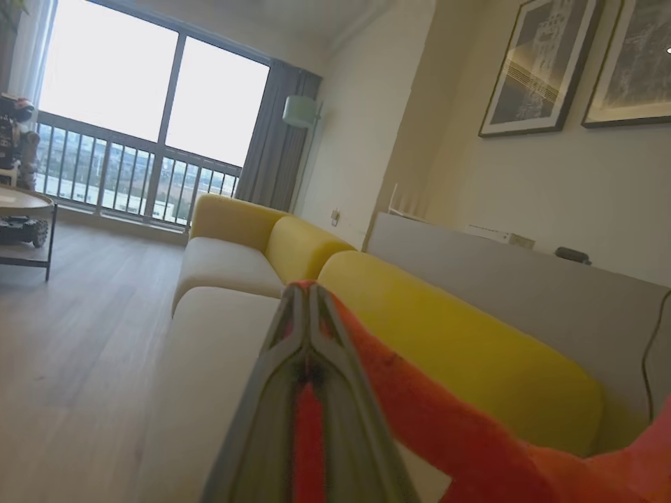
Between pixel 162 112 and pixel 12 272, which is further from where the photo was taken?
pixel 162 112

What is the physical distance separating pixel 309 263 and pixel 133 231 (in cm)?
213.2

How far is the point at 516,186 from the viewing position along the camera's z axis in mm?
1425

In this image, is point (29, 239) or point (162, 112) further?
point (162, 112)

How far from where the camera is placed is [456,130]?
1.823m

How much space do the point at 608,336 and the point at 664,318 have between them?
4.42 inches

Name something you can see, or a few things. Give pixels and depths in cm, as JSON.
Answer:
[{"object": "yellow backrest", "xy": [450, 328], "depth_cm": 89.0}]

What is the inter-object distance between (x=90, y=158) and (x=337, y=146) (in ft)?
7.336

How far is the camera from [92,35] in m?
2.644

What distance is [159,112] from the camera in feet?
9.713

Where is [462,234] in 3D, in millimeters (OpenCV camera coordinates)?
(463, -64, 1298)

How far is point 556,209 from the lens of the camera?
126.0 centimetres

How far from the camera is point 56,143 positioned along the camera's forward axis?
2696 millimetres

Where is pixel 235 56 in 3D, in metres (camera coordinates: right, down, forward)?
(-0.951, -1.861, 3.094)

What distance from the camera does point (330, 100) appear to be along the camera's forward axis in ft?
9.677

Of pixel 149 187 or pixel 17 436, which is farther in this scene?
pixel 149 187

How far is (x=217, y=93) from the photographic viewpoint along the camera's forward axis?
3108 mm

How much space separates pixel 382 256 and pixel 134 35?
117.75 inches
